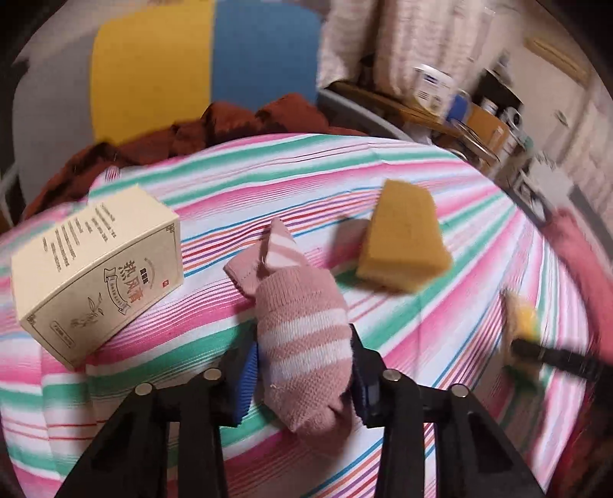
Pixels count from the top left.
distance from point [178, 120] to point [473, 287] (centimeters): 78
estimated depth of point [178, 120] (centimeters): 53
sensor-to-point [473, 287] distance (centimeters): 18
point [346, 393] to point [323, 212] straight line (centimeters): 15
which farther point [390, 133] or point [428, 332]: point [390, 133]
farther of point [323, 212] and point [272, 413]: point [323, 212]
